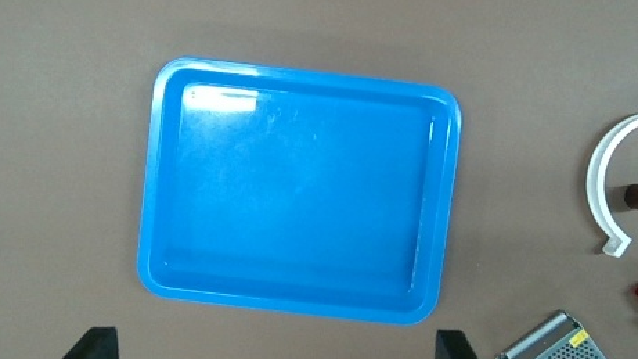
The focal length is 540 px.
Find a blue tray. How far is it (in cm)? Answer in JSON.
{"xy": [220, 100], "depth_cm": 60.2}
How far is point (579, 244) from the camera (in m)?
0.62
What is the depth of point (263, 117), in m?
0.60
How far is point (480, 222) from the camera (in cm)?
61.7
